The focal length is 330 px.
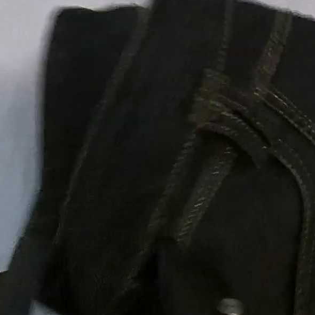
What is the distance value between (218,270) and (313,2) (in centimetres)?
23.3

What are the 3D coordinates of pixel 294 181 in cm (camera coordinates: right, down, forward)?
(6.4, 1.1, 14.2)

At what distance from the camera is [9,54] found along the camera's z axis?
6.94 inches

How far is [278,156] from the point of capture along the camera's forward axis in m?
0.144

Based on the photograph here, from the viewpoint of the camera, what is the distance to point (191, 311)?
0.258ft

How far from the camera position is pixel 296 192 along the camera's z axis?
0.140 m

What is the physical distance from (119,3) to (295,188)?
15.4 cm

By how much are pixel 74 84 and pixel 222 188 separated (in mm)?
88

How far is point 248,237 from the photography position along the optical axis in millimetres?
133

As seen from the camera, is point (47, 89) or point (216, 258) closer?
point (216, 258)

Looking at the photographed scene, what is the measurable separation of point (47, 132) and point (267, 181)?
10.6 centimetres

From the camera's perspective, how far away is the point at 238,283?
127 mm

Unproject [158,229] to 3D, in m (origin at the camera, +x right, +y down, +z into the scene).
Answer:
(0.001, 0.029, 0.130)

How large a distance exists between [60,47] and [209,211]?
4.62 inches

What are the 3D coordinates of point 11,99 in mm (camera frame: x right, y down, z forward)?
(-80, -33, 168)

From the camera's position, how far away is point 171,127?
14.6 cm

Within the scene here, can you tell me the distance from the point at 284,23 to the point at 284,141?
0.077 metres

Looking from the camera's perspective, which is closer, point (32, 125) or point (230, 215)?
point (230, 215)

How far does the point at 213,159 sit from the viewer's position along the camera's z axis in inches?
5.53

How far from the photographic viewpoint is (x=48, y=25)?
186 mm
